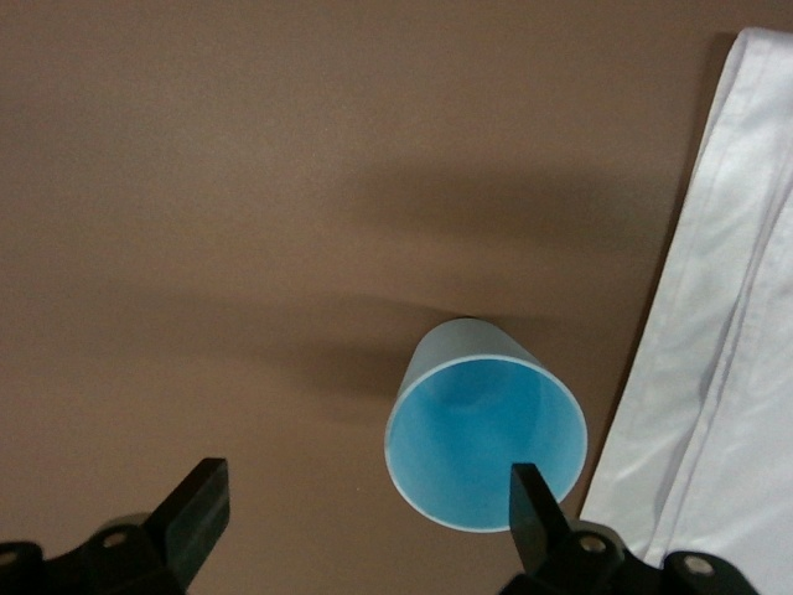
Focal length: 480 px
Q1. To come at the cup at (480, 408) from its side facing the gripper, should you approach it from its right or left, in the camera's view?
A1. left

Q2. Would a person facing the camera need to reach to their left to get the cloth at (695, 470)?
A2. yes

